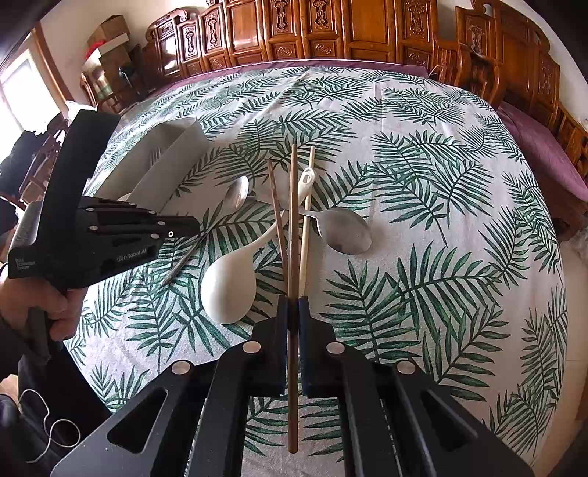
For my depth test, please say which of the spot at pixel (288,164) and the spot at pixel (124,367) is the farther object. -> The spot at pixel (288,164)
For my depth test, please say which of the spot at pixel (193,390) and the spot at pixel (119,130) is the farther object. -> The spot at pixel (119,130)
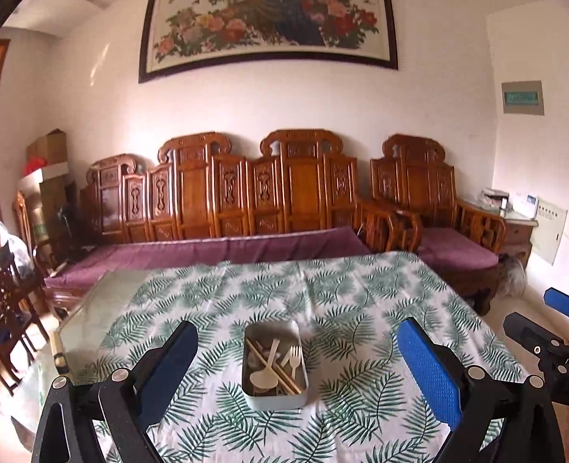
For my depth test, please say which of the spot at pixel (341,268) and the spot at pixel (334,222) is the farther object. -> The spot at pixel (334,222)
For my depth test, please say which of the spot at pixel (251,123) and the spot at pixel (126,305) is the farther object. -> The spot at pixel (251,123)
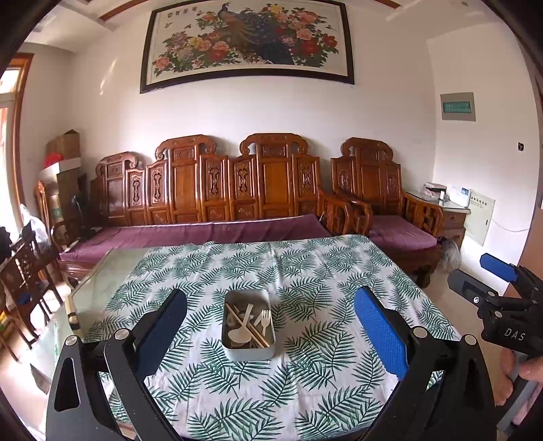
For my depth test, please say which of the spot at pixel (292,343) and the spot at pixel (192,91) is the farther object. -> The spot at pixel (192,91)
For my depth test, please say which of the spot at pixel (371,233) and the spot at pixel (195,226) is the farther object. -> The spot at pixel (195,226)
